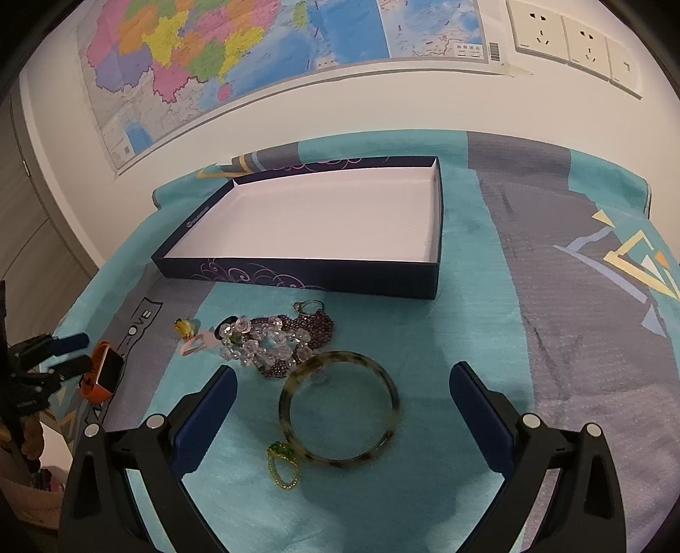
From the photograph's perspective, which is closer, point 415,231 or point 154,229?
point 415,231

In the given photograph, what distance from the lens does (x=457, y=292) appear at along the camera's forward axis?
0.540ft

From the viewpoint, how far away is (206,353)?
0.577ft

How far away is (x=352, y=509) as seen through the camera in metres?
0.092

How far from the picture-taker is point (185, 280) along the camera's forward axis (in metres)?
0.248

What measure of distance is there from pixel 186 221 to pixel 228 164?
0.195 m

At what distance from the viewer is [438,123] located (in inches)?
11.53

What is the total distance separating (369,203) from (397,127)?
0.164 meters

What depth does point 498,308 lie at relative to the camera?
0.148m

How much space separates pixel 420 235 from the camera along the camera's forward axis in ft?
0.695

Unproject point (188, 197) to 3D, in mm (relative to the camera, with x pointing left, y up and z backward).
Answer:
(341, 216, -477)

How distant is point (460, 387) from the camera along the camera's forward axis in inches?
3.82

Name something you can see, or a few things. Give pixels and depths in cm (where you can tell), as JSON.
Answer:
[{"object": "map", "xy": [254, 51]}, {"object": "dark blue box", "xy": [297, 277], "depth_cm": 18.8}, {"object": "yellow charm", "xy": [184, 327], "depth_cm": 18.4}, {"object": "mottled bangle", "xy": [340, 408]}]

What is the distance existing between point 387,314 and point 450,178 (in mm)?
206

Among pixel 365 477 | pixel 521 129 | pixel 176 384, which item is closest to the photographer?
pixel 365 477

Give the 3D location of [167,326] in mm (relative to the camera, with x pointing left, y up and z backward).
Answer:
(165, -31, -205)

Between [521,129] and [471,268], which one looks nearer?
[471,268]

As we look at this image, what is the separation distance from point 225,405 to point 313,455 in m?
0.049
